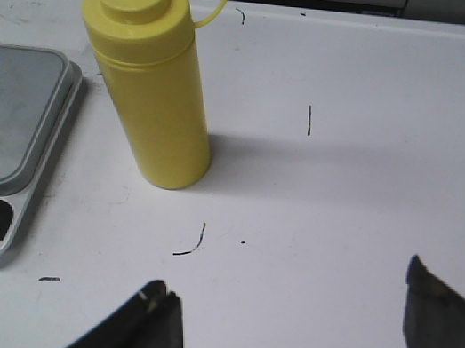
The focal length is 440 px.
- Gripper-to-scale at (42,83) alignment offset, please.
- Just 21.2 cm left and 2.2 cm up.
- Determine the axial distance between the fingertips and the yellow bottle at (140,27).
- 16.2 cm forward.
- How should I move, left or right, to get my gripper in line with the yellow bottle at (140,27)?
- My answer: left.
